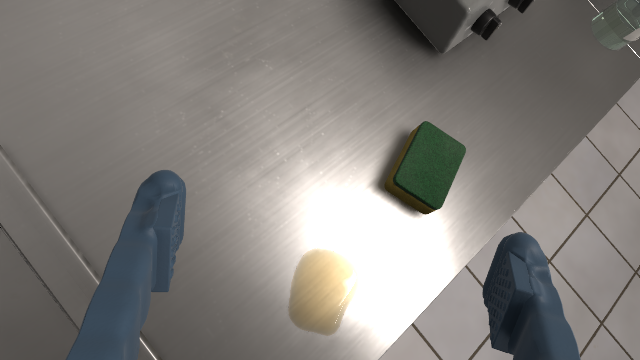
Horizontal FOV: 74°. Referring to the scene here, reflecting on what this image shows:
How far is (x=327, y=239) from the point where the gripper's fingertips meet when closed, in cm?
29.2

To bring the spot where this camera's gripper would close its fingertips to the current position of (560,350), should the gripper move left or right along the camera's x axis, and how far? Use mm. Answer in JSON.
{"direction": "right", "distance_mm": 57}

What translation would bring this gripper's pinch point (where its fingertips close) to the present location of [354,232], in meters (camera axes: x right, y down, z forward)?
(0.031, 0.036, 0.300)

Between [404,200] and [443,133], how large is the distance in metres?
0.095

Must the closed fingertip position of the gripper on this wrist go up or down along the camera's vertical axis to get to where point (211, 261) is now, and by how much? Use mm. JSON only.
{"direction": "down", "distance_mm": 59}

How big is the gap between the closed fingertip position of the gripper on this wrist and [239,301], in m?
0.278

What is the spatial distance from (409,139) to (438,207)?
0.093m

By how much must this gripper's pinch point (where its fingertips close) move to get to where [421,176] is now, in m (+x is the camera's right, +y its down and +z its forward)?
(0.108, -0.027, 0.308)

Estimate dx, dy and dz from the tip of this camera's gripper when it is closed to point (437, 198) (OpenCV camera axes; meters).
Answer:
(0.126, -0.002, 0.306)

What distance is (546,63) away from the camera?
0.642m

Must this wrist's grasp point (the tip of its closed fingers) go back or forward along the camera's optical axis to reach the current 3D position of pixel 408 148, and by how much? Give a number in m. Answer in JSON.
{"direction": "forward", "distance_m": 0.318}

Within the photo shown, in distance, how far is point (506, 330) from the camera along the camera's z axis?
14.1 cm

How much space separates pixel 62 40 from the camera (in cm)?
44.9

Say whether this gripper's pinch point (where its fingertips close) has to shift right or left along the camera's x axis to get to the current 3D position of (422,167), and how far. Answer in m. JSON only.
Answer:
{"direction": "right", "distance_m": 0.110}

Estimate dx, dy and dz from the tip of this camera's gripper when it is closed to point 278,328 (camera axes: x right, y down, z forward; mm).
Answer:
(-49, 125, 248)

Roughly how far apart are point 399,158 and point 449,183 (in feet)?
0.211

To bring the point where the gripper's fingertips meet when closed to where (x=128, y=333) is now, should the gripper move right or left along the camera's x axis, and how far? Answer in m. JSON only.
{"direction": "left", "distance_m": 0.051}

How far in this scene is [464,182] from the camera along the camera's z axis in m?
0.536

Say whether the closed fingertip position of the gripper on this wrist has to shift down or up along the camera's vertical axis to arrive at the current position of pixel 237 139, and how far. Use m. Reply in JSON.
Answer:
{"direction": "up", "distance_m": 0.068}

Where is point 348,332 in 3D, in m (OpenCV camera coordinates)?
(0.030, 0.158, 0.441)
